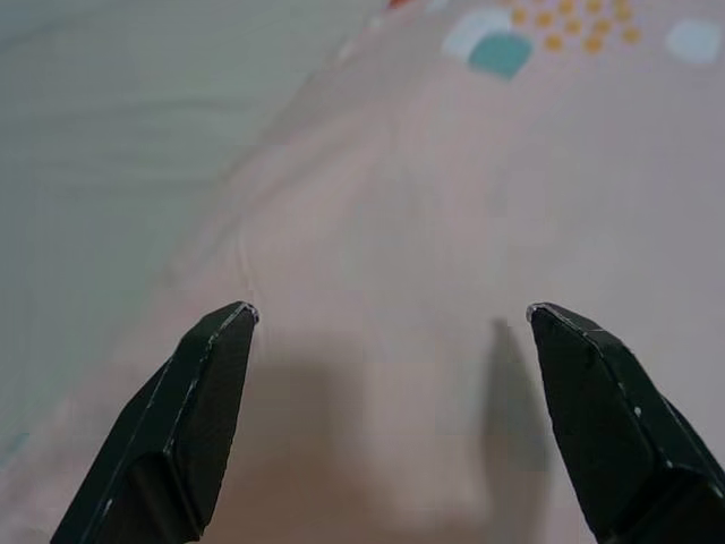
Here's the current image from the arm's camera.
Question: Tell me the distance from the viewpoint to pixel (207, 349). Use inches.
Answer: approx. 3 in

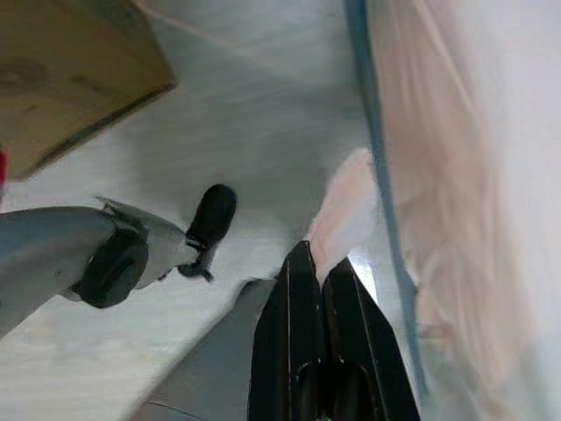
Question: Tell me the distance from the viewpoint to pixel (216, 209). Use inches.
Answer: approx. 25 in

